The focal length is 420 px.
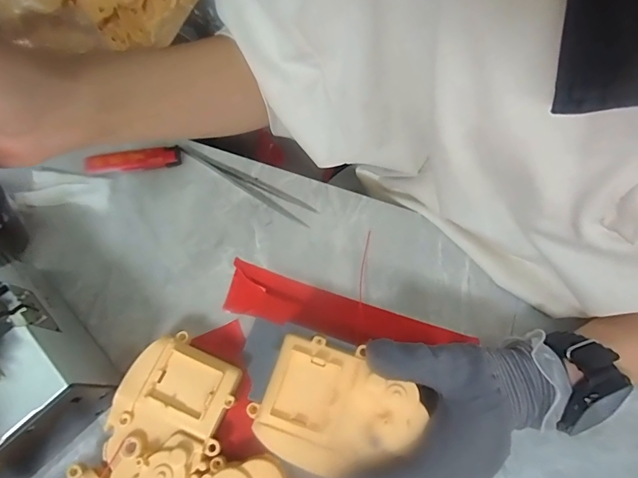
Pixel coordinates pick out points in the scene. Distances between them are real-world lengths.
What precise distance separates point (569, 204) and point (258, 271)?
0.219 meters

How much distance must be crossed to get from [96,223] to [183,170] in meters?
0.084

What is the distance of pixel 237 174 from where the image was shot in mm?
363

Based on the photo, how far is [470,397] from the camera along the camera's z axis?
0.243 metres

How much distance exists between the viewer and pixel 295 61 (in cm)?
28.2

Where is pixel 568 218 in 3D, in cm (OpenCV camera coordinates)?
(14.8, -1.2, 24.6)

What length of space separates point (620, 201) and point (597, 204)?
1.2 centimetres

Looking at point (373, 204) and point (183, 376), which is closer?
point (183, 376)

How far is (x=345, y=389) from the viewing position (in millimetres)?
248

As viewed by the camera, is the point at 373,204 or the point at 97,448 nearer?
the point at 97,448

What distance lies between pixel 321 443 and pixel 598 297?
0.682ft

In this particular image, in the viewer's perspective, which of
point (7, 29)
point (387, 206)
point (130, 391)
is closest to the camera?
point (130, 391)

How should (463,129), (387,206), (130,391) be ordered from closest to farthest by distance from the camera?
1. (463,129)
2. (130,391)
3. (387,206)

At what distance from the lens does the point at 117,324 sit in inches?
12.50

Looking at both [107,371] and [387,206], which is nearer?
[107,371]

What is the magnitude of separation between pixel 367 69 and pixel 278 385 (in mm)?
200

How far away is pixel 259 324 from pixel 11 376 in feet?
0.493

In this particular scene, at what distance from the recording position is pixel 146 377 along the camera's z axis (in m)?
0.274

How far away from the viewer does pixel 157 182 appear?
0.358m

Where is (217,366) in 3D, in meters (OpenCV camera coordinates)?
(-0.068, 0.086, 0.280)

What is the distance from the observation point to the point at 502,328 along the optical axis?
321 millimetres

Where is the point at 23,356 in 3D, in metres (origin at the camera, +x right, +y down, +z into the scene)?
(-0.167, 0.066, 0.234)

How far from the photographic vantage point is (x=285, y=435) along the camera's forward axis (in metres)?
0.240
